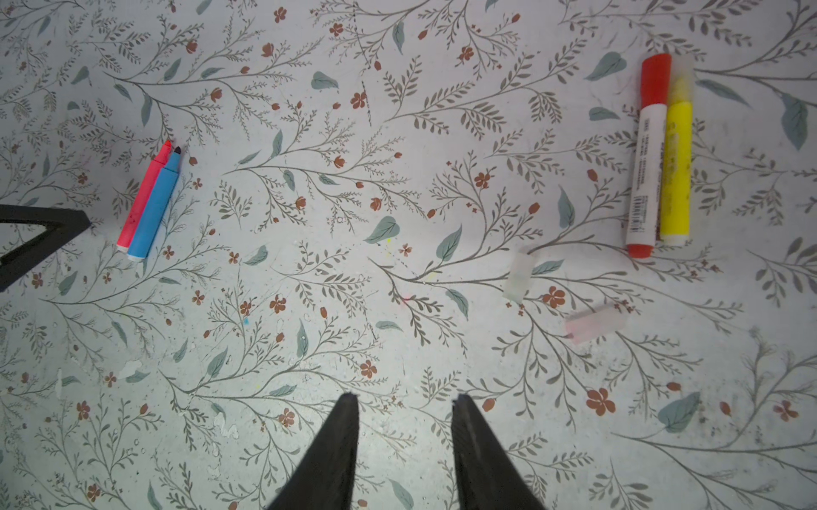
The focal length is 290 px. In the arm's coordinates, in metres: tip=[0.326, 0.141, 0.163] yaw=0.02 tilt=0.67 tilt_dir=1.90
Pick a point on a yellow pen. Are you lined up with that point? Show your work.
Yellow pen: at (676, 181)
Where the gripper would land, going straight down: (445, 342)
Offset right in the image ~ 0.169 m
Offset up in the image ~ 0.110 m
Image right, in the arm's axes = (cos(yaw), sin(yaw)) = (cos(0.02), sin(0.02)) = (1.000, 0.020)
Image up, in the arm's axes = (-sin(yaw), cos(yaw)) = (-0.020, 1.000)
Move = offset right * image right + offset up * image up = 0.169 * (1.000, 0.020) + 0.110 * (-0.020, 1.000) = (0.167, 0.113) m
New position = tip + move = (0.326, 0.141) + (0.167, 0.113) = (0.493, 0.254) m
Length of the move = sqrt(0.167**2 + 0.113**2) = 0.202 m
Lined up (within 0.02 m)? 0.202 >= 0.02, so no
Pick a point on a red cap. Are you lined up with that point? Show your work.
Red cap: at (656, 66)
Where the gripper would land, going straight down: (445, 342)
Offset right in the image ~ 0.167 m
Offset up in the image ~ 0.195 m
Image right, in the arm's axes = (cos(yaw), sin(yaw)) = (cos(0.02), sin(0.02)) = (1.000, 0.020)
Image up, in the arm's axes = (-sin(yaw), cos(yaw)) = (-0.020, 1.000)
Move = offset right * image right + offset up * image up = 0.167 * (1.000, 0.020) + 0.195 * (-0.020, 1.000) = (0.163, 0.198) m
New position = tip + move = (0.326, 0.141) + (0.163, 0.198) = (0.489, 0.339) m
Length of the move = sqrt(0.163**2 + 0.198**2) = 0.256 m
Lined up (within 0.02 m)? 0.256 >= 0.02, so no
